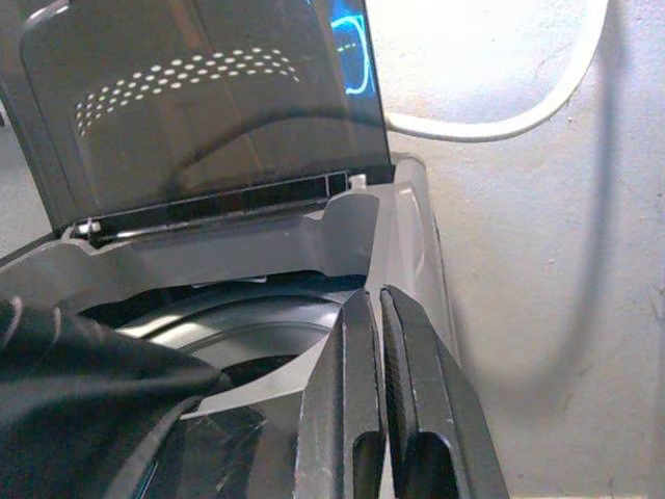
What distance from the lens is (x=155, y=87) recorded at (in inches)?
17.55

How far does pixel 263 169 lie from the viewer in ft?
1.486

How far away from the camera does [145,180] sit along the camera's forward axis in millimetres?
491

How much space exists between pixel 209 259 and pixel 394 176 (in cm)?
23.0

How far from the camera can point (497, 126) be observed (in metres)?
0.399

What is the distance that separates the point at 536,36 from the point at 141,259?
21.53 inches

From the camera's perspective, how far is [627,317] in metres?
0.599

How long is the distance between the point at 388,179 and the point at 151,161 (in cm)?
27.6

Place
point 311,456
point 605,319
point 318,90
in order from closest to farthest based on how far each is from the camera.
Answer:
1. point 311,456
2. point 318,90
3. point 605,319

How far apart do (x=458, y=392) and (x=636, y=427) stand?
787 mm

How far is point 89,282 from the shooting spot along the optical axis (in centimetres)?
50.2

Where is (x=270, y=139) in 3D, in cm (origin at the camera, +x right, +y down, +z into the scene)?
(-6.4, -10.8, 43.8)

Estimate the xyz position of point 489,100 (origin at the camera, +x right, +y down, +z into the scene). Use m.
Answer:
(0.204, -0.183, 0.536)

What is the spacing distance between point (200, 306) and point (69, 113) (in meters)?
0.271

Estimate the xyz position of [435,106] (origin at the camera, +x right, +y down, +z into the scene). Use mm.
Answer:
(137, -179, 548)

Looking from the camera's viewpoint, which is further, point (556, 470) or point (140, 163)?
point (556, 470)

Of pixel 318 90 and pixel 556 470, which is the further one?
pixel 556 470

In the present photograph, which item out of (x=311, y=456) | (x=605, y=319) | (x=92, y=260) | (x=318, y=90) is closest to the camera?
(x=311, y=456)

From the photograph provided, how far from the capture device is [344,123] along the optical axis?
1.343ft

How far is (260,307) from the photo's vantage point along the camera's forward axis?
523mm

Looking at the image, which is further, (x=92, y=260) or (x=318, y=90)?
(x=92, y=260)

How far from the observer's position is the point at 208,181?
47.5 cm

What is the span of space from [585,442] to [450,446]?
2.601 feet
